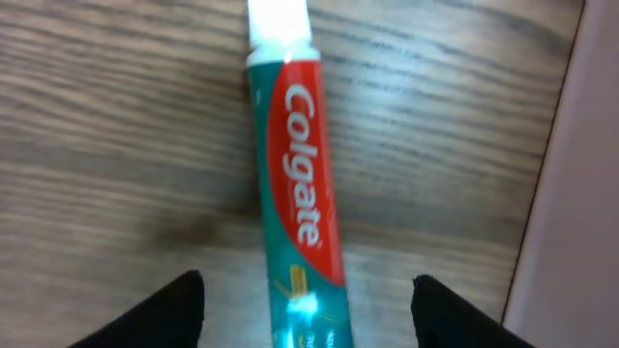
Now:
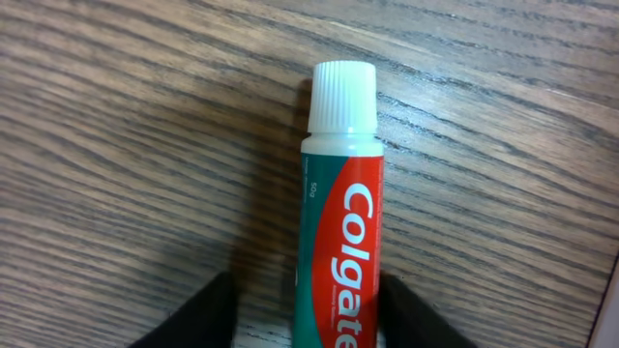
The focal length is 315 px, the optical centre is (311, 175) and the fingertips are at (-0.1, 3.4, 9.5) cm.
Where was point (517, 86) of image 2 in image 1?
out of view
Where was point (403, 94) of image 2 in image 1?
[339, 9]
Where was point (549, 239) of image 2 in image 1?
[487, 129]
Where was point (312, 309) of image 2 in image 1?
[274, 205]
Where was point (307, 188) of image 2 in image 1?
[254, 98]
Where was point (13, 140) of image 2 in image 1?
out of view
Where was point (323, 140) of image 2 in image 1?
[261, 50]
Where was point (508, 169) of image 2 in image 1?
[443, 68]
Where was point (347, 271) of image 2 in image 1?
[298, 166]
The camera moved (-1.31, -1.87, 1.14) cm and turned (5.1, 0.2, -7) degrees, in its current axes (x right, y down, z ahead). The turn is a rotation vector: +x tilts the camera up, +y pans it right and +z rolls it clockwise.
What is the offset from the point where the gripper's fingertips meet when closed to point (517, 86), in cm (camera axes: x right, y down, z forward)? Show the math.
Same point in image 1: out of view, so can't triangulate
Estimated depth ≈ 9.3 cm
Right of the camera = (x − centre x) × depth ÷ focal length = (517 − 311) × 9.3 ÷ 315 = 6.1 cm
Down from the camera = (y − centre y) × depth ÷ focal length = (86 − 175) × 9.3 ÷ 315 = -2.6 cm
From the fingertips = (right, down, depth) − fingertips = (6.1, -2.6, 9.3) − (-0.1, 3.4, 9.5) = (6.2, -6.0, -0.2) cm
Between the fingers? no
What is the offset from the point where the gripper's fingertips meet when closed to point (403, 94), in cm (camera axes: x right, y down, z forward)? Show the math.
Same point in image 1: (339, 9)
Lens distortion: small
Corrected for the turn = (339, 9) rotated by (-5.1, -0.2, 7) degrees = (354, 48)
Shift in x = 354 − 403 = -49 px
Pixels from centre = 354 − 311 = 43 px
Depth = (focal length × move right − pixels from centre × move ahead) ÷ shift = (315 × (-1.31) − 43 × 1.14) ÷ (-49) = (-412.65 − 49.02) ÷ (-49) = -461.67 ÷ (-49) = 9.4 cm
Right of the camera = (x − centre x) × depth ÷ focal length = (403 − 311) × 9.4 ÷ 315 = 2.7 cm
Down from the camera = (y − centre y) × depth ÷ focal length = (94 − 175) × 9.4 ÷ 315 = -2.4 cm
From the fingertips = (right, down, depth) − fingertips = (2.7, -2.4, 9.4) − (-0.1, 3.4, 9.5) = (2.8, -5.8, -0.1) cm
Between the fingers? no
